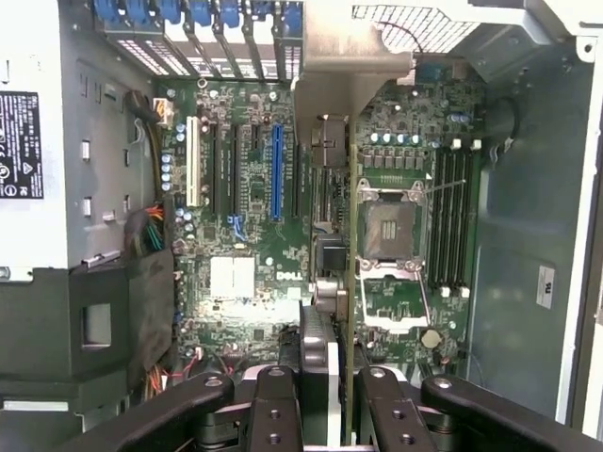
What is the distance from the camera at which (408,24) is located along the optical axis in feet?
0.840

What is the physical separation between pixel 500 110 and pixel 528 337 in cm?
20.2

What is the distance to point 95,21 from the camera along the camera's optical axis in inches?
9.89

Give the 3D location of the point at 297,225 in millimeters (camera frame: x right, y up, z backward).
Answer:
(-3, 5, -376)

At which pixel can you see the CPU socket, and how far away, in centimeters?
[386, 230], 37.8 centimeters

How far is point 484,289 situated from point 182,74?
35.8cm

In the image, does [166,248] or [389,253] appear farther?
[389,253]

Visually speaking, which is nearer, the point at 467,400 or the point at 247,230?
the point at 467,400

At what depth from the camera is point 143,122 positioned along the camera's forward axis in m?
0.337

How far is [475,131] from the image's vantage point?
1.213 ft

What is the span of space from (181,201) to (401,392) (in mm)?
317

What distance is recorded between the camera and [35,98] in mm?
220

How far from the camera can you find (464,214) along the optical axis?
377mm

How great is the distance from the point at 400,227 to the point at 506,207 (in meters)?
0.097

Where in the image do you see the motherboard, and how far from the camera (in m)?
(255, 188), 0.372 m

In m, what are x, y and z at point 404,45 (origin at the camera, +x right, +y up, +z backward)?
(0.088, 0.156, -0.312)

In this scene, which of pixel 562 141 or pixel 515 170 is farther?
pixel 515 170

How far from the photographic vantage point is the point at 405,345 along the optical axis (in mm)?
392

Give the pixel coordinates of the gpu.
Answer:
(350, 282)

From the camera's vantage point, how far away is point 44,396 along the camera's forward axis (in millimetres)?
243
